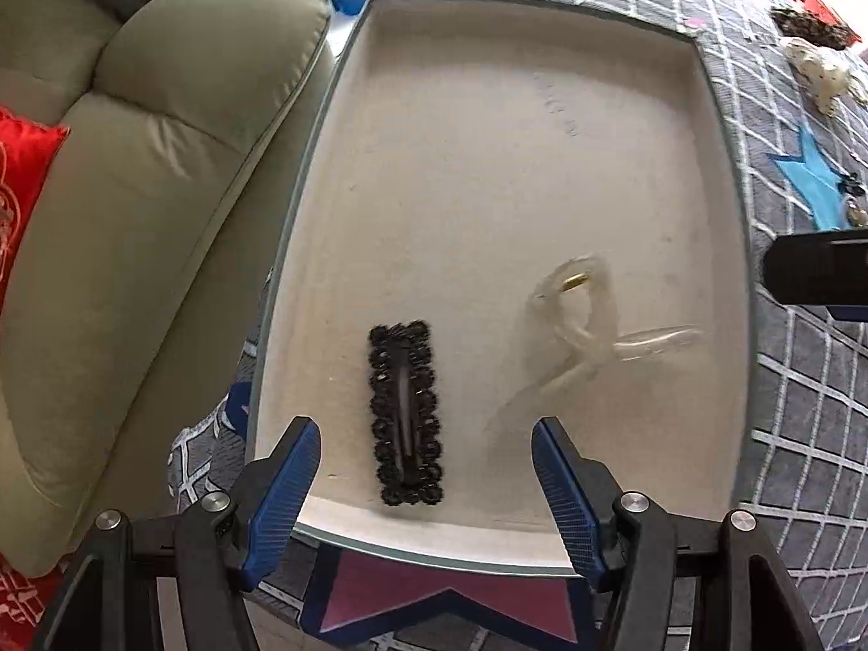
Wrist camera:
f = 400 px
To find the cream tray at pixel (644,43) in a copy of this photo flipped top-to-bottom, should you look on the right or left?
right

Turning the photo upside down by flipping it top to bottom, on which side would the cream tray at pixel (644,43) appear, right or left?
right

